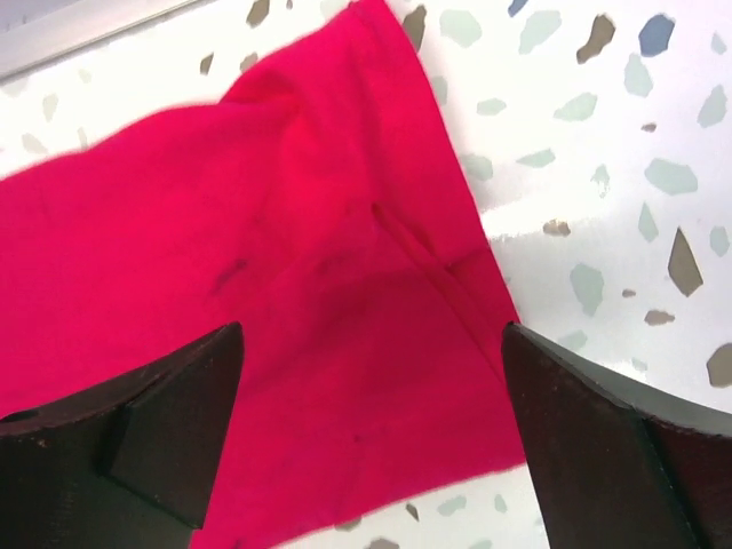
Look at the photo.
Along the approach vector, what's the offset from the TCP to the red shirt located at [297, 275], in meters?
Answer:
about 0.048 m
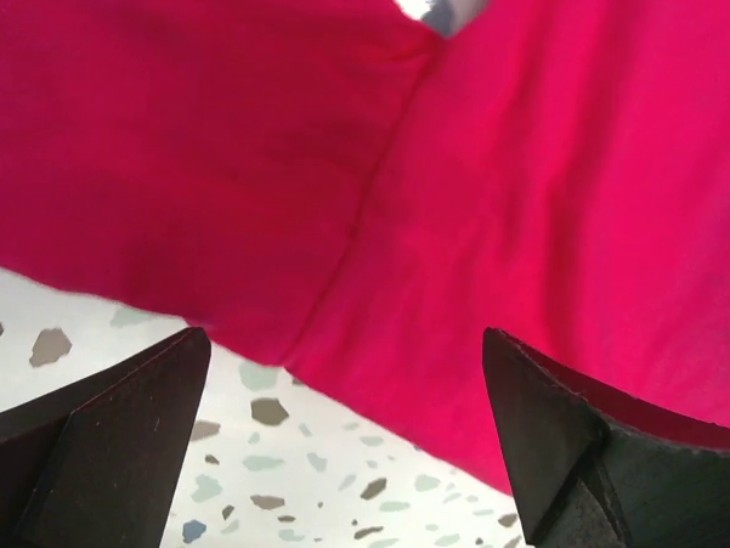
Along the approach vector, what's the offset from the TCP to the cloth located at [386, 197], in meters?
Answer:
about 0.053 m
